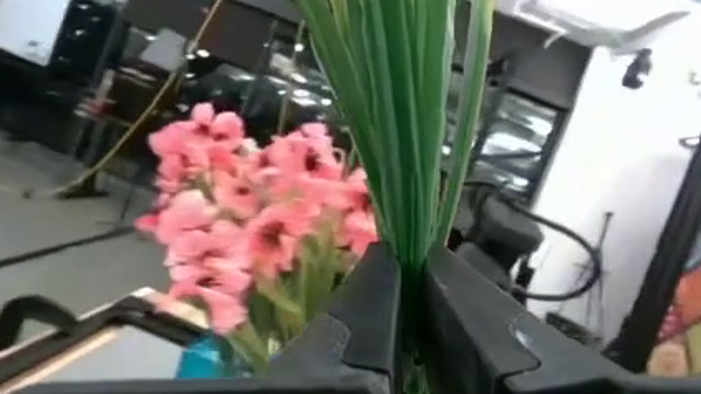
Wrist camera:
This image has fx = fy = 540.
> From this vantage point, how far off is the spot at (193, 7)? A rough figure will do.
473 cm
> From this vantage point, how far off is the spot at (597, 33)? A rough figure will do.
469 cm
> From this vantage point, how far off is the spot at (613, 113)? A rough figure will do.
482 cm
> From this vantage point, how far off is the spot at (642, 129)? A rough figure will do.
486 cm
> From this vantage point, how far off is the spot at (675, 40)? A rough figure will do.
455 cm
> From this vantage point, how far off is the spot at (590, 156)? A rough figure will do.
484 cm
